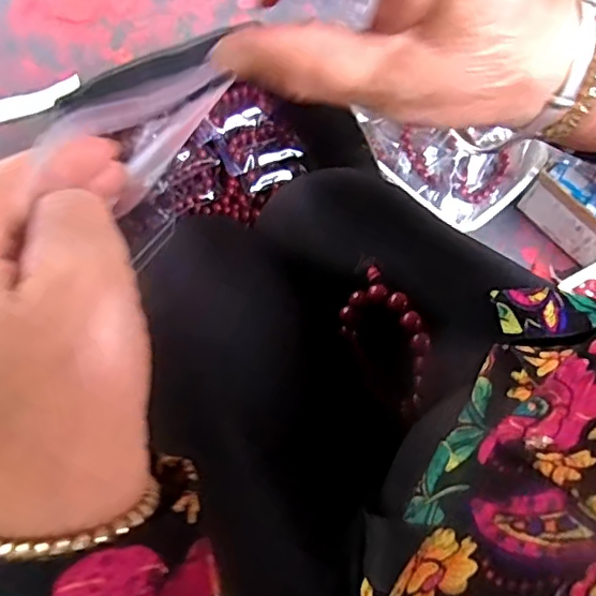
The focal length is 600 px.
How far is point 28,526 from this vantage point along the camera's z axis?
148mm

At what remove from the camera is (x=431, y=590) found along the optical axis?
21.5cm

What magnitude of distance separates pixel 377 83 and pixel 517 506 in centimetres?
15.4

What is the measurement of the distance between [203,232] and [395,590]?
0.874ft

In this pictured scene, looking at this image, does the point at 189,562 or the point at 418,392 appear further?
the point at 418,392

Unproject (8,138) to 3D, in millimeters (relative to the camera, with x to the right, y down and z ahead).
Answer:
(-456, -250, 926)

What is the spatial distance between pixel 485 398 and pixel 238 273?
0.20m

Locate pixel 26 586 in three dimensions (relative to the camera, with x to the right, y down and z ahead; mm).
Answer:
(-66, 70, 145)

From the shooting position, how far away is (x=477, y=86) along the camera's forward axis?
17.6 cm

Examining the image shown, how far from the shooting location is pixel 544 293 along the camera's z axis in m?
0.40

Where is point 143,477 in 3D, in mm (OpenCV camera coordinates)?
(-43, 50, 166)

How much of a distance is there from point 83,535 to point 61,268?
0.219ft

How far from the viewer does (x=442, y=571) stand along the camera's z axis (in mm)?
219

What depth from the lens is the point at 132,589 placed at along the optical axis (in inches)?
6.03

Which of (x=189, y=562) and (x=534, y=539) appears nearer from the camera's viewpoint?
(x=189, y=562)

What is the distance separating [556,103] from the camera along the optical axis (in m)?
0.20

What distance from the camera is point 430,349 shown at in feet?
1.31

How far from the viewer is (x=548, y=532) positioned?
202 millimetres

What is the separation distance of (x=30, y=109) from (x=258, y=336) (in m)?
0.72

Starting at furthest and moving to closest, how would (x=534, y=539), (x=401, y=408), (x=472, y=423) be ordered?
(x=401, y=408) → (x=472, y=423) → (x=534, y=539)

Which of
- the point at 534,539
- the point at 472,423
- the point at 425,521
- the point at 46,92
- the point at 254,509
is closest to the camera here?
the point at 534,539

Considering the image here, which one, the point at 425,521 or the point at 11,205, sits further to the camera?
the point at 425,521

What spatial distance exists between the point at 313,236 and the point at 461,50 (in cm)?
30.9
